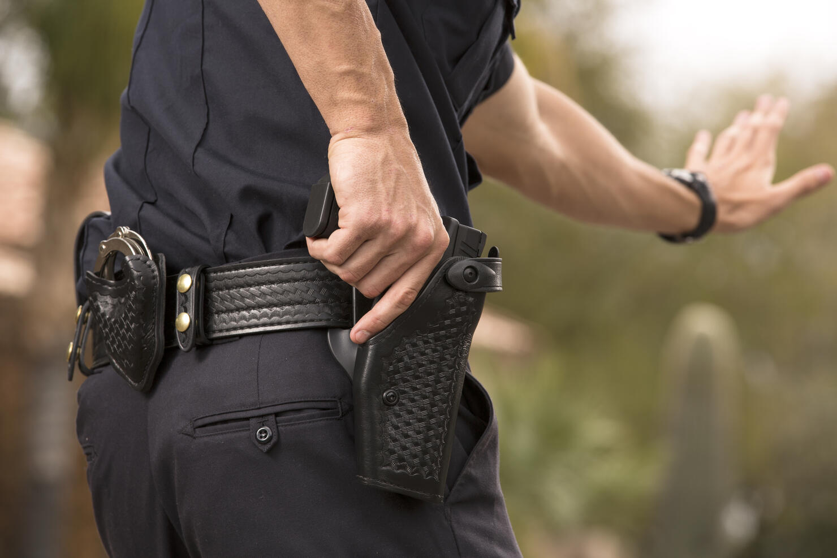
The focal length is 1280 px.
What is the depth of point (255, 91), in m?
0.98
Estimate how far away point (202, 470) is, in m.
0.94
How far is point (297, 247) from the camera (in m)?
0.97
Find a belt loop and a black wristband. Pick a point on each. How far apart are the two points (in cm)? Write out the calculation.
Belt loop: at (190, 308), depth ≈ 96.5 cm
Black wristband: at (706, 204), depth ≈ 144.9 cm
Offset in the image plane ≈ 50.8 cm
Depth offset = 144.9 − 96.5 = 48.4 cm
Straight-line distance = √(offset in the image plane² + depth offset²) = √(50.8² + 48.4²) = 70.2 cm
